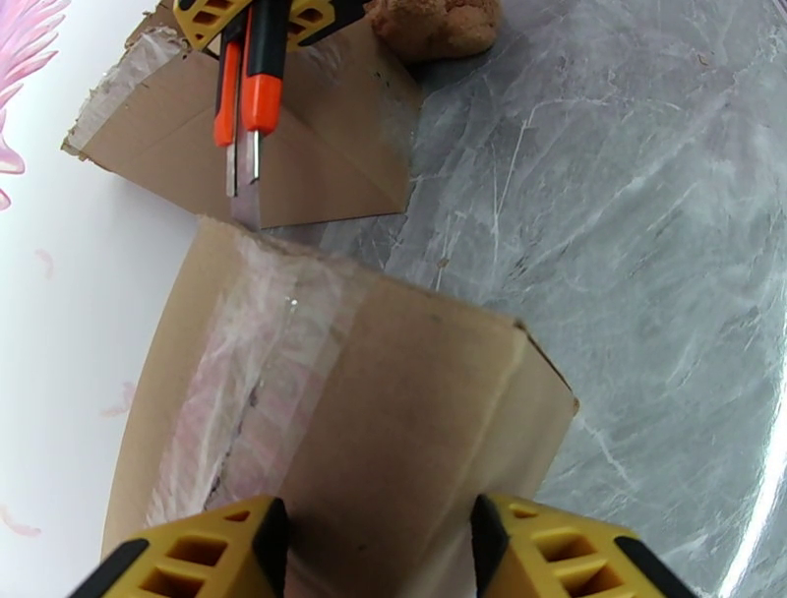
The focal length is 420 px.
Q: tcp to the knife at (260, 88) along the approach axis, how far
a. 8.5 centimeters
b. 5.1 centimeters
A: a. 8.5 centimeters
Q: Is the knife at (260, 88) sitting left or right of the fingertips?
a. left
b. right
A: a. left
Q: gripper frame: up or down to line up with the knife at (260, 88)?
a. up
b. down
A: a. up
